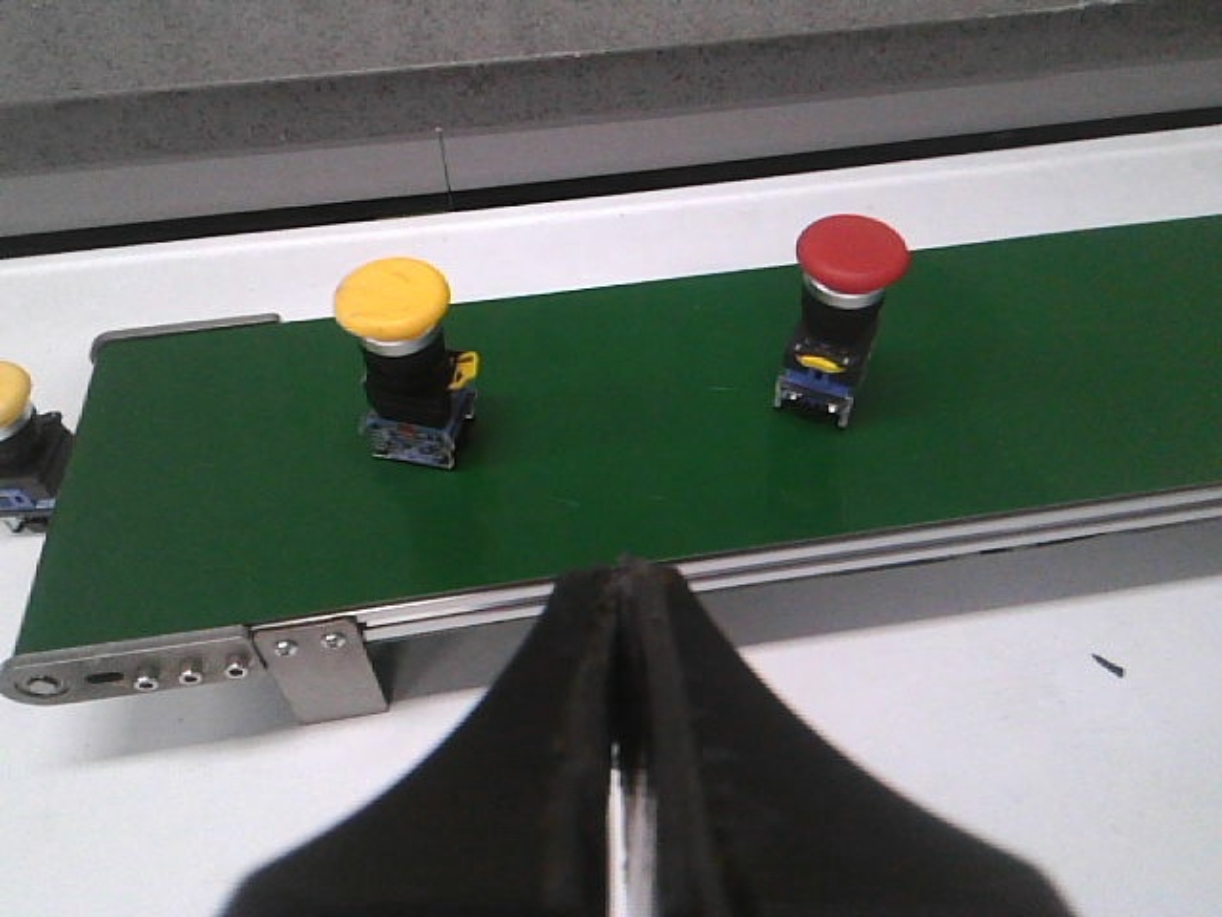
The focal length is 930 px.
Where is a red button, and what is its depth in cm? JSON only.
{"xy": [850, 253], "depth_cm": 31.7}
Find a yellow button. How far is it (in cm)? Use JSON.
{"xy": [392, 297], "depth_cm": 30.6}
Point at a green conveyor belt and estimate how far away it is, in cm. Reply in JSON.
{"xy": [1045, 367], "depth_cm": 38.4}
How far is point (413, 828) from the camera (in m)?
0.064
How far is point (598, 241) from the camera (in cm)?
55.6
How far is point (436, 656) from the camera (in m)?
0.378
